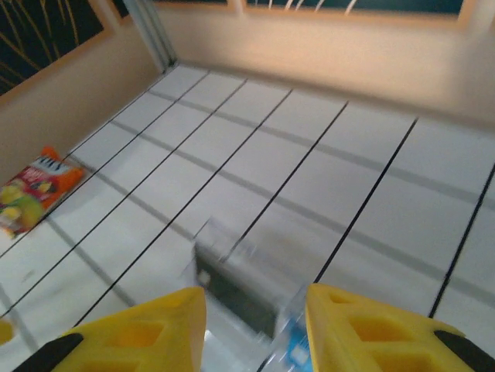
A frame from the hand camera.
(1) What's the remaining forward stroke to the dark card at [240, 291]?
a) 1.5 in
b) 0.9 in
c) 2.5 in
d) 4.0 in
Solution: d) 4.0 in
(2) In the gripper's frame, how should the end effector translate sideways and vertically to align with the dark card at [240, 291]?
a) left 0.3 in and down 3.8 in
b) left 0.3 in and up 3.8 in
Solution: a) left 0.3 in and down 3.8 in
